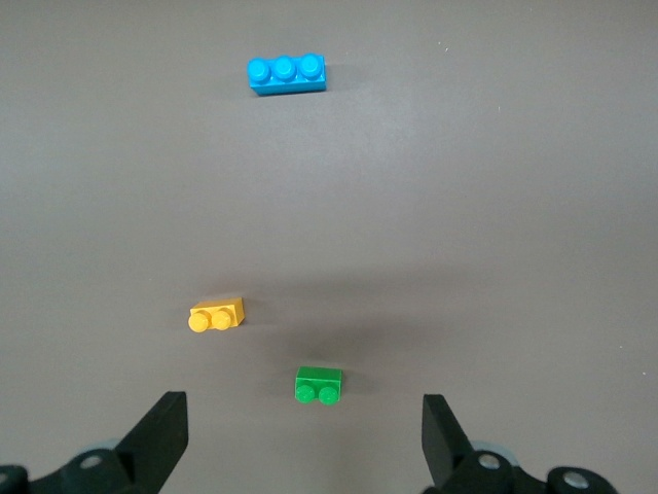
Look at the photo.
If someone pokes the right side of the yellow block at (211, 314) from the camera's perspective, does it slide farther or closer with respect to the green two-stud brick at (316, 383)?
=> farther
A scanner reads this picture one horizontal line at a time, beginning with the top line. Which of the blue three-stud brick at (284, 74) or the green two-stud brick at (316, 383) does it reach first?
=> the blue three-stud brick
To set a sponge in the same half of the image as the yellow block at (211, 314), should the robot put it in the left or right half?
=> left
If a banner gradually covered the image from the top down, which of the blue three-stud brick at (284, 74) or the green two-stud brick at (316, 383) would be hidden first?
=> the blue three-stud brick
